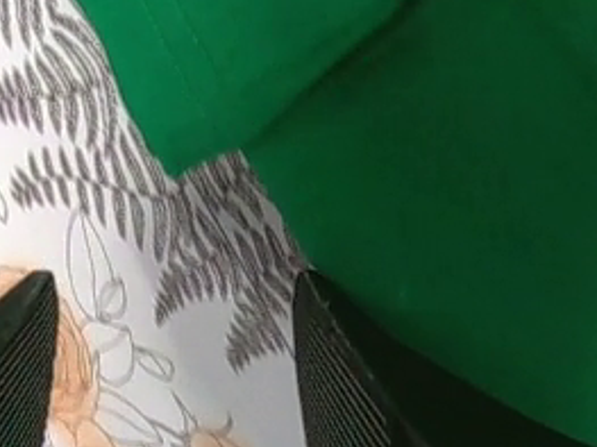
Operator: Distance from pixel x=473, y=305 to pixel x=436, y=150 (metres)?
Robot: ~0.023 metres
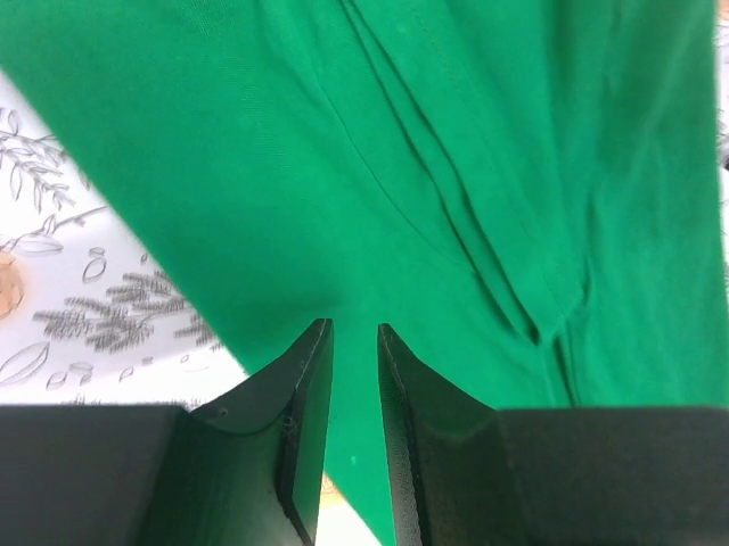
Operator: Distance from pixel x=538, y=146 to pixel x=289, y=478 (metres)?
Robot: ~0.160 metres
